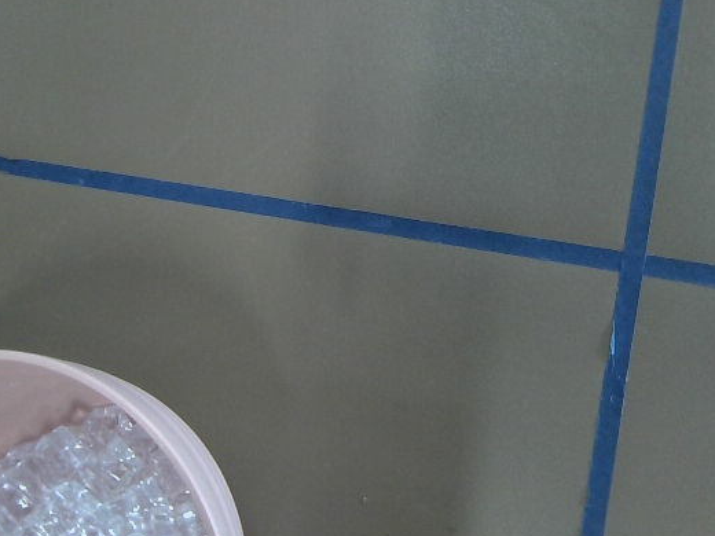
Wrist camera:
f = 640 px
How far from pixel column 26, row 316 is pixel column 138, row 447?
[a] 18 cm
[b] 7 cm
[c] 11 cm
[c]
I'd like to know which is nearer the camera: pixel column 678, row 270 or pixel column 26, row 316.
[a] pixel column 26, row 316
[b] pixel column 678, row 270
[b]
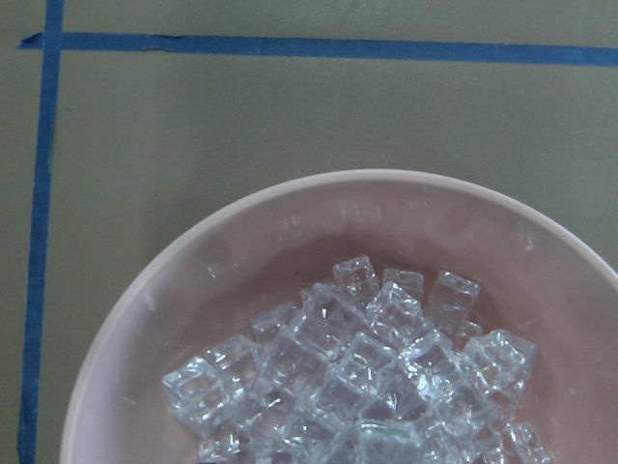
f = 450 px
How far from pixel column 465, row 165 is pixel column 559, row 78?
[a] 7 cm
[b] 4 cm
[a]
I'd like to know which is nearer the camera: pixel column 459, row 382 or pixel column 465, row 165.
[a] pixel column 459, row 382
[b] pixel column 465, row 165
[a]
